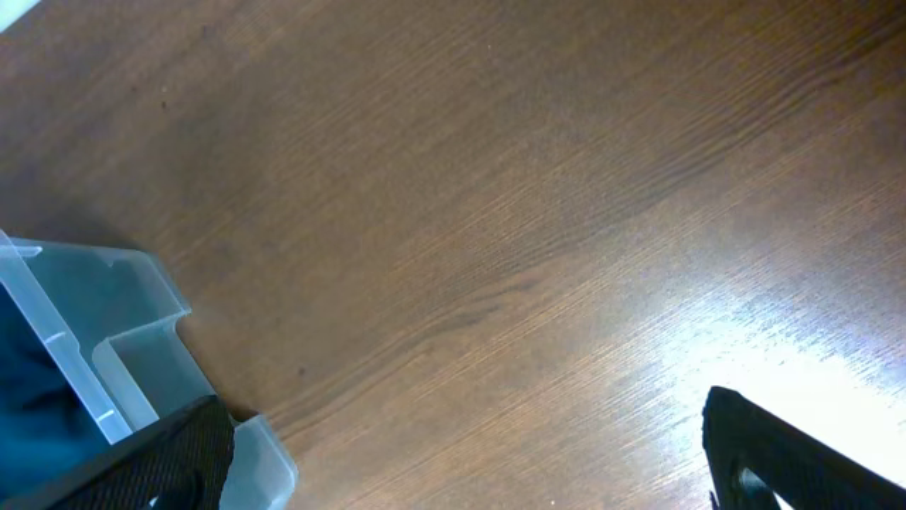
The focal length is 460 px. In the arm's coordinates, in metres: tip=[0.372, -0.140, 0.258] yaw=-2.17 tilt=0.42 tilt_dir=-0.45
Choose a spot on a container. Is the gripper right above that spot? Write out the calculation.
Container: pixel (98, 353)
Going straight down, the gripper lands at: (473, 293)
Offset right in the picture: about -0.216 m
Offset up in the picture: about -0.026 m
Picture right, in the arm's axes = (cos(yaw), sin(yaw)) = (cos(-2.17), sin(-2.17)) = (-0.564, -0.826)
Picture up, in the arm's axes = (-sin(yaw), cos(yaw)) = (0.826, -0.564)
Move = offset right * picture right + offset up * picture up = -0.216 * (-0.564, -0.826) + (-0.026) * (0.826, -0.564) = (0.100, 0.193) m
New position = tip + move = (0.372, -0.140) + (0.100, 0.193) = (0.472, 0.053) m
Distance to move = sqrt(0.100^2 + 0.193^2) = 0.217 m
Lined up (within 0.02 m)? 0.217 >= 0.02, so no
